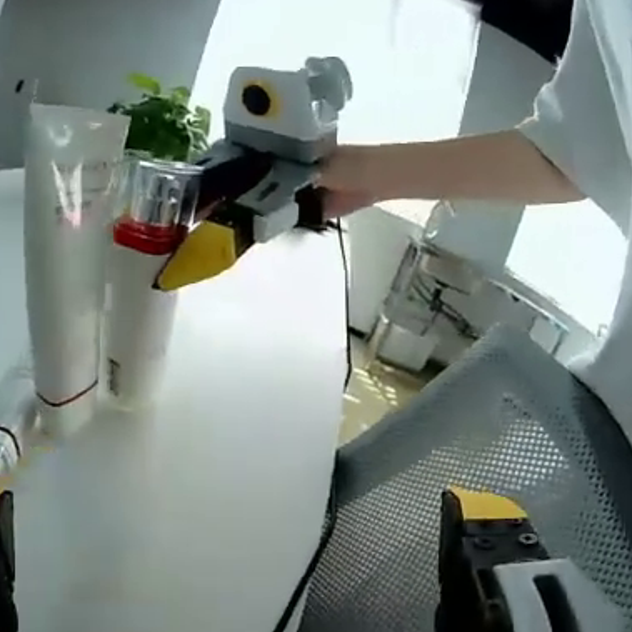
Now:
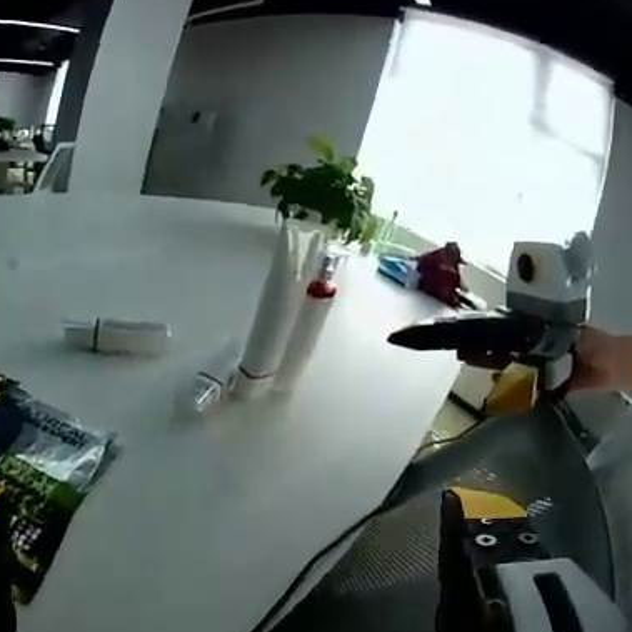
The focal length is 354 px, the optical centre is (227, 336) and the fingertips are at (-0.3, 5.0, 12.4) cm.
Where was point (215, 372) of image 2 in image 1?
out of view
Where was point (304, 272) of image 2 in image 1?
[88, 208]
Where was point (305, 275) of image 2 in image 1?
[94, 214]
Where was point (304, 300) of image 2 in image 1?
[108, 258]
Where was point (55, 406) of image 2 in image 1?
out of view
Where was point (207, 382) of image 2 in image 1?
out of view
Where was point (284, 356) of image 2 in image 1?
[104, 356]
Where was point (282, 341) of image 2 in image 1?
[87, 333]
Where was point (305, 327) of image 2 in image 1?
[135, 304]
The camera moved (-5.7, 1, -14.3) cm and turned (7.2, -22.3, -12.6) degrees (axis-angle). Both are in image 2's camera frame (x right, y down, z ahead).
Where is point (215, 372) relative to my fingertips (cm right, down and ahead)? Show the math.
Same point in image 1: out of view, so can't triangulate
Depth ≈ 34.9 cm
Right of the camera = (x - centre x) * depth / focal length = (215 - 227) * 34.9 / 354 = -1.2 cm
Down from the camera = (y - centre y) * depth / focal length = (372 - 336) * 34.9 / 354 = 3.5 cm
Offset = (right, down, depth) - fingertips = (-1.2, 3.5, 34.9) - (-0.3, 5.0, 12.4) = (-0.9, -1.5, 22.5) cm
Is that point where the fingertips would close? no
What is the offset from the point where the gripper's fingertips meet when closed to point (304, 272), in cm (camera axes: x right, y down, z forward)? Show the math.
Same point in image 1: (88, 208)
Lens distortion: too large to triangulate
Depth ≈ 30.9 cm
Right of the camera ≈ 6.9 cm
Down from the camera ≈ -5.7 cm
Offset = (right, down, depth) - fingertips = (6.9, -5.7, 30.9) - (-0.3, 5.0, 12.4) = (7.2, -10.7, 18.5) cm
Is that point where the fingertips would close? no
